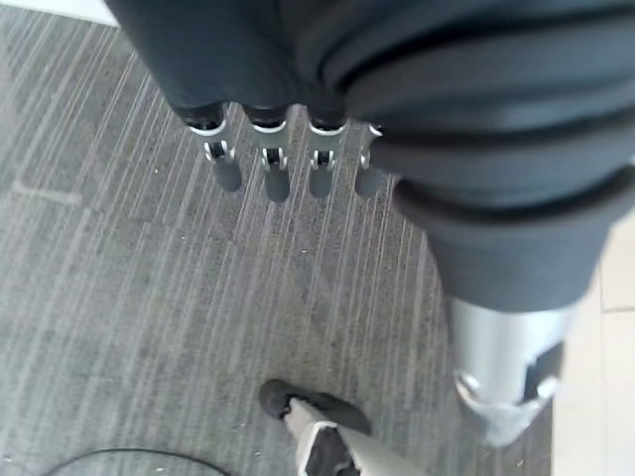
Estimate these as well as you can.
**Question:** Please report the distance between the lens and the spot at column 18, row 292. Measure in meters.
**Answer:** ~0.522 meters.

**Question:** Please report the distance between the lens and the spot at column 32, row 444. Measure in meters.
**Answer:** ~0.472 meters.

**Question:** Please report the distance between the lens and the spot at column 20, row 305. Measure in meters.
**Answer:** ~0.517 meters.

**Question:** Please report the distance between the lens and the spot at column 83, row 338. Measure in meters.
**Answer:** ~0.515 meters.

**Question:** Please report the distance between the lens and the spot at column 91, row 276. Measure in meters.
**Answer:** ~0.540 meters.

